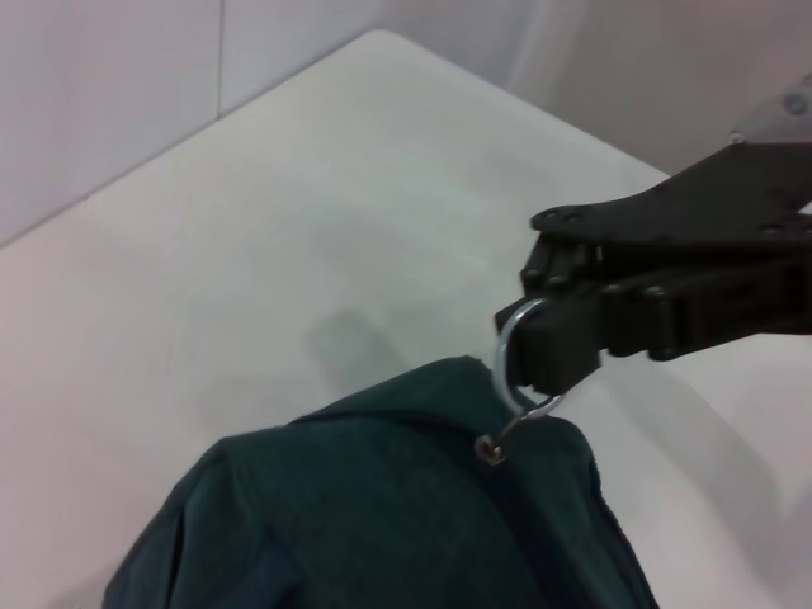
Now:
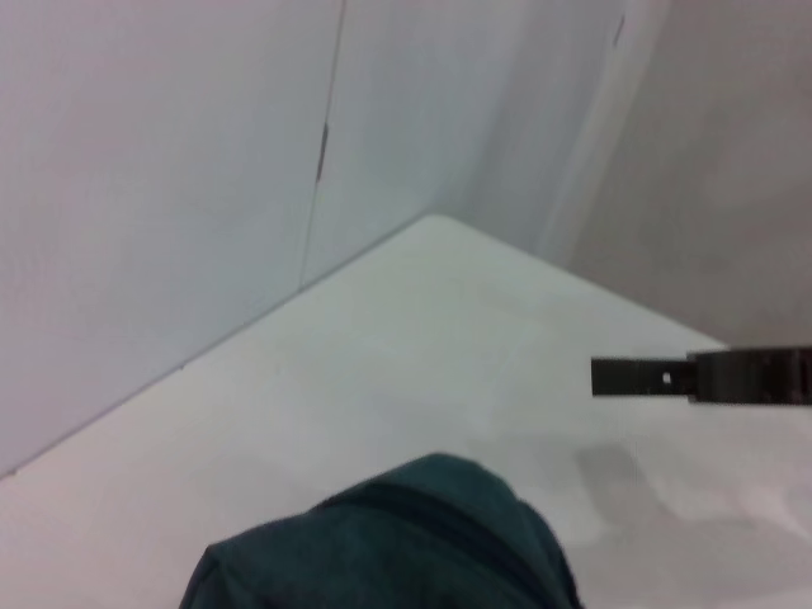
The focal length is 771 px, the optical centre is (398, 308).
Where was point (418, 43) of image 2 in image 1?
out of view
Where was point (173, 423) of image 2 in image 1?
[72, 258]
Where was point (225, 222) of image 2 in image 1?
[109, 45]
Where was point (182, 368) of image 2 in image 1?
[85, 201]
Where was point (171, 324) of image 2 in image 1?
[63, 156]
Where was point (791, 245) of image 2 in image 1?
[787, 63]
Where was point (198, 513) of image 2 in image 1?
[93, 348]
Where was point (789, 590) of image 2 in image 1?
[677, 428]
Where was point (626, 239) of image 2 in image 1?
[617, 52]
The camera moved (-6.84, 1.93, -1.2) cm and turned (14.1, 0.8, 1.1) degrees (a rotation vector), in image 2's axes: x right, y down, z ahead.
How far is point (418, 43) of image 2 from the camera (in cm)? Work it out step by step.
Same point in image 1: out of view, so can't triangulate
Depth ≈ 60.1 cm
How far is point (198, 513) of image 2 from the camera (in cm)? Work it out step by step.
Same point in image 1: (93, 348)
Lens distortion: small
Corrected for the turn = (93, 348) rotated by (-14.1, -0.8, -1.1) degrees = (69, 552)
Shift in x = 69 − 198 = -129 px
Pixels from centre = 69 − 398 = -329 px
Depth = (focal length × move right − pixels from centre × move ahead) ÷ shift = (771 × (-6.84) − (-329) × (-1.2)) ÷ (-129) = (-5273.64 − 394.8) ÷ (-129) = -5668.44 ÷ (-129) = 43.9 cm
